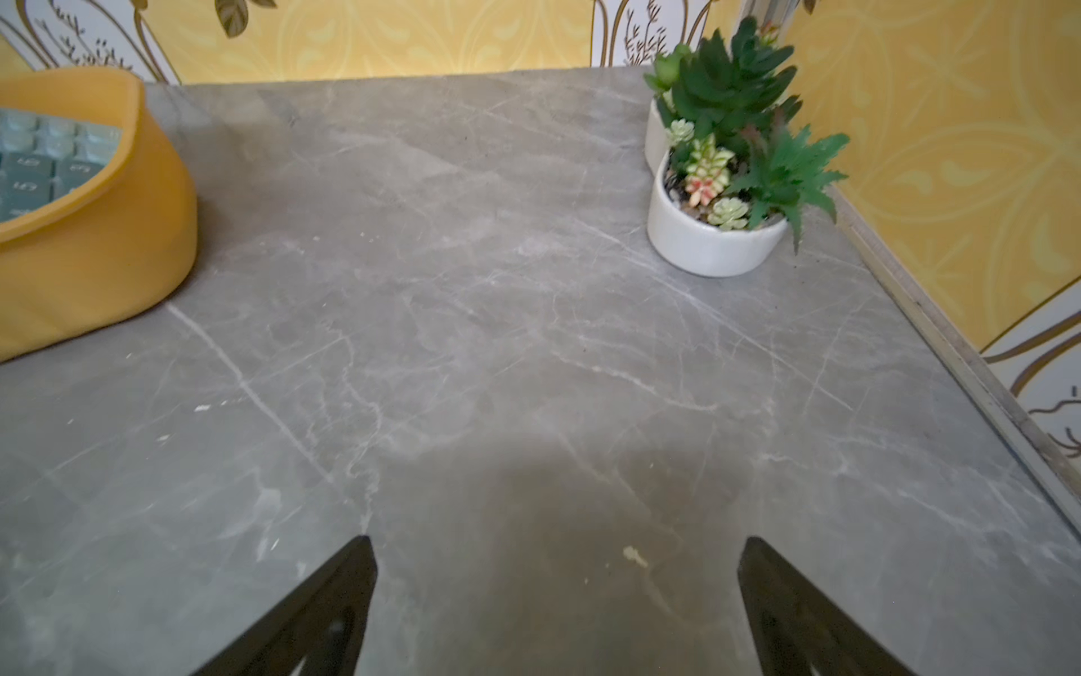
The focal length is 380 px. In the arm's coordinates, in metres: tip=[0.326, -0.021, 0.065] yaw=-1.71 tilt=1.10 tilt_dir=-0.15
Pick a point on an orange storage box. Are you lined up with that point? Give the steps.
Orange storage box: pixel (99, 252)
Going straight down, the gripper lands at: (544, 586)
Gap right in the picture ≈ -0.218 m
Gap up in the picture ≈ 0.122 m
Picture right, in the arm's axes = (cos(yaw), sin(yaw)) = (cos(-1.71), sin(-1.71)) = (-0.139, -0.990)
Picture up, in the arm's axes = (-sin(yaw), cos(yaw)) = (0.990, -0.139)
Move = gap right × picture right + gap up × picture up = -0.218 × (-0.139, -0.990) + 0.122 × (0.990, -0.139) = (0.151, 0.199) m
New position = tip + move = (0.326, -0.021) + (0.151, 0.199) = (0.477, 0.178) m
Length of the move = √(0.151² + 0.199²) = 0.250 m
Lined up (within 0.02 m)? 0.250 ≥ 0.02, so no
